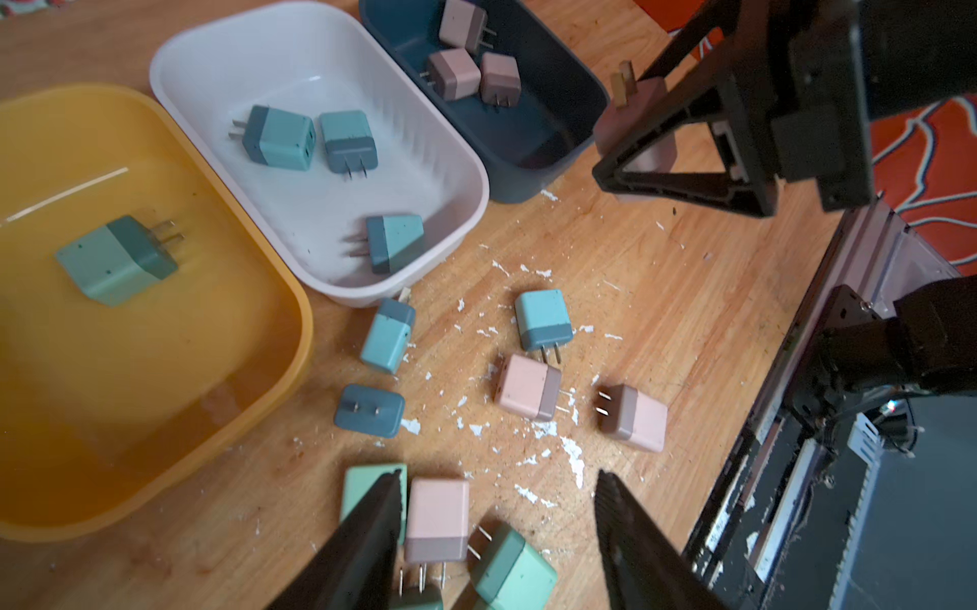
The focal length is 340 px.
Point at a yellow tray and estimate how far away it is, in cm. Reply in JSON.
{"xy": [134, 386], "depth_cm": 23.1}
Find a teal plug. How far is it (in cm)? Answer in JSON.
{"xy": [117, 261], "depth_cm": 22.7}
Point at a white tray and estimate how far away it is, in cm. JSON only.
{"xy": [290, 56], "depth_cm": 31.4}
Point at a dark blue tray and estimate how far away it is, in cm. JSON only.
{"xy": [527, 141], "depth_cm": 38.4}
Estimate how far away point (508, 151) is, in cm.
37.3
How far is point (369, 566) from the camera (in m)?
0.075
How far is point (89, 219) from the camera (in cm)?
25.5
